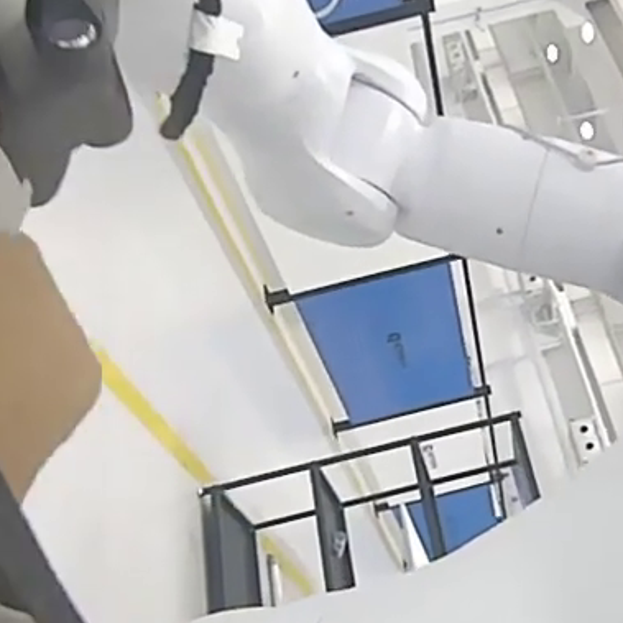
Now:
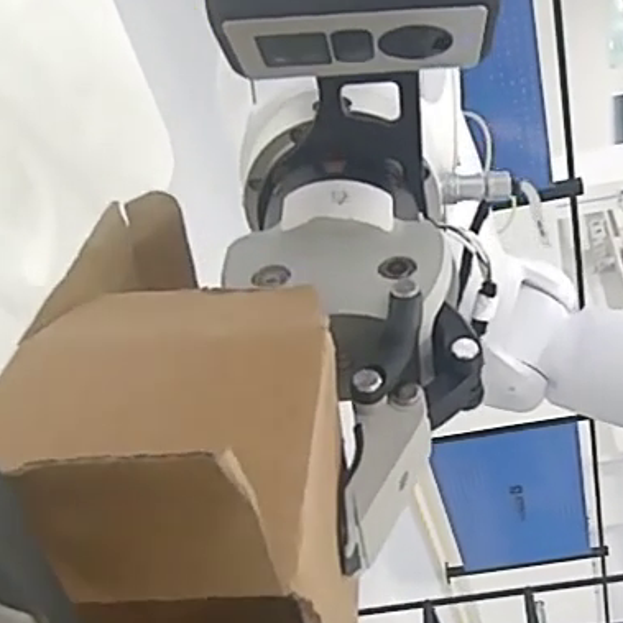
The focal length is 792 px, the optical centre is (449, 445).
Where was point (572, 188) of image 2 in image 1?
[422, 4]
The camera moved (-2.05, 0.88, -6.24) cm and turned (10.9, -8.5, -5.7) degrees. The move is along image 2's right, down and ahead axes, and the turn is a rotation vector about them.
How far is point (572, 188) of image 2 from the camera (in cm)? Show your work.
Same point in image 1: (422, 4)
Lens distortion: too large to triangulate
Depth by eye ≈ 328.4 cm
